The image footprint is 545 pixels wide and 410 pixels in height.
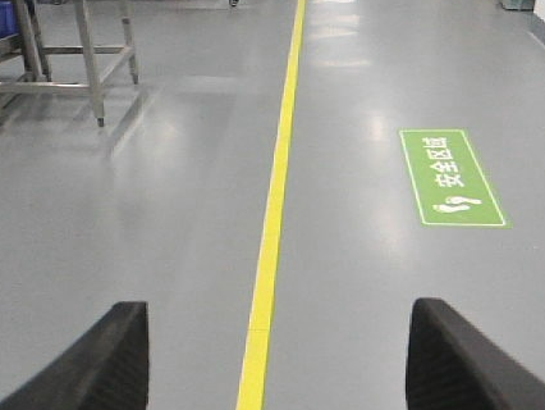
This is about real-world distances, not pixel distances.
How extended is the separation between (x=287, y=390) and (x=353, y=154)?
126.8 centimetres

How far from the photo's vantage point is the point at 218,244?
199.0 cm

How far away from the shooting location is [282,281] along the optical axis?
182.1 centimetres

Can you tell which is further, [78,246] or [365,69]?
[365,69]

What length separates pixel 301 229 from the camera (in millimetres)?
2052

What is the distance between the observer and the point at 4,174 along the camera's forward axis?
2451 mm

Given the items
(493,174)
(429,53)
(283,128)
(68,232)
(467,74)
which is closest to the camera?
(68,232)

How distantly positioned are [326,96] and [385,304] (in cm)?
158.6

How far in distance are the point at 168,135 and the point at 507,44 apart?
2.237m

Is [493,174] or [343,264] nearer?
[343,264]

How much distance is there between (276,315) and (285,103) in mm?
1558

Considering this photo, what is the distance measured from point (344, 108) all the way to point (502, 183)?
35.62 inches

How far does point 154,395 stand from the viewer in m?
1.462

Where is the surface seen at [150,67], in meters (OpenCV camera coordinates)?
(-0.687, -0.774, 3.543)

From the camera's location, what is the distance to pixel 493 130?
2.712 metres

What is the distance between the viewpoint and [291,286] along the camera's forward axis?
70.75 inches

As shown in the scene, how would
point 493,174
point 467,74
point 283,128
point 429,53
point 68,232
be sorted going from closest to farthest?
point 68,232, point 493,174, point 283,128, point 467,74, point 429,53

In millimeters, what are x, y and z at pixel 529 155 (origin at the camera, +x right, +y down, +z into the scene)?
(1010, -195, 2490)

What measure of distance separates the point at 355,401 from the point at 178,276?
66.4 cm

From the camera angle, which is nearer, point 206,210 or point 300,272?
point 300,272

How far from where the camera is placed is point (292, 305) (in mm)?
1725

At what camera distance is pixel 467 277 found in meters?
1.817

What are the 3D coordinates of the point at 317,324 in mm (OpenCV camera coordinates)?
(118, 312, 1657)
